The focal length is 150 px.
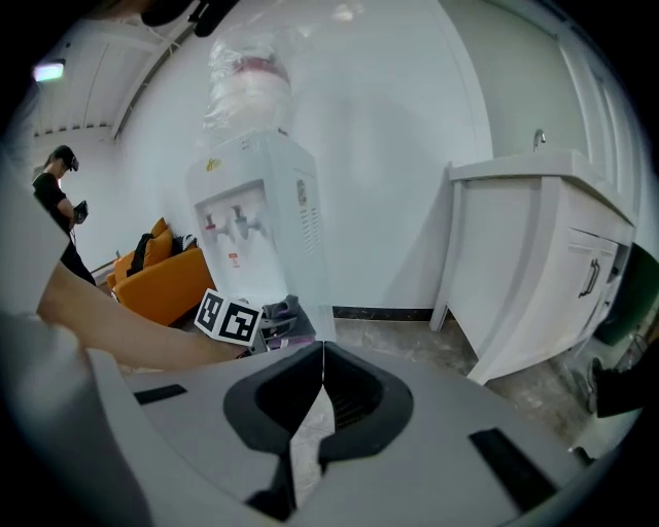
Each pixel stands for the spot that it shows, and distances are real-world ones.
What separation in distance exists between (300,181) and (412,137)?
52.2cm

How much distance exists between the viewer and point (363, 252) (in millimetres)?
711

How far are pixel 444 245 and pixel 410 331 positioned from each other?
0.467 meters

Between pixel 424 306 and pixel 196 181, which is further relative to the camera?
pixel 424 306

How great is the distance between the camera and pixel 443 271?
65.3cm

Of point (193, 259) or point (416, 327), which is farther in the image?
point (193, 259)

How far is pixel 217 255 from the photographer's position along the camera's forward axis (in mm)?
392

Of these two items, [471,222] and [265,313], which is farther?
[471,222]

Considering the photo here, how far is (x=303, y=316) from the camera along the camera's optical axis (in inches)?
14.35

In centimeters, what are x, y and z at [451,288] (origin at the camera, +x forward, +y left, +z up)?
(60.2, -57.0, -12.0)

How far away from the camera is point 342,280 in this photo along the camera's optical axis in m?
0.792

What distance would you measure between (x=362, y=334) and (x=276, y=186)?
0.766m

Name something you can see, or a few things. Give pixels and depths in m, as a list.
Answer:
- dispenser (257, 215): 0.318 m

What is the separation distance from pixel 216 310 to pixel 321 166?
0.652m

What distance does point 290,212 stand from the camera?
330mm

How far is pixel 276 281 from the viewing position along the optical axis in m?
0.383

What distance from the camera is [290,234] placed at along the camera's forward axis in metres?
0.339

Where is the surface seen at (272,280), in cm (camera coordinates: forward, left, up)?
(38.5, 14.3, -4.5)
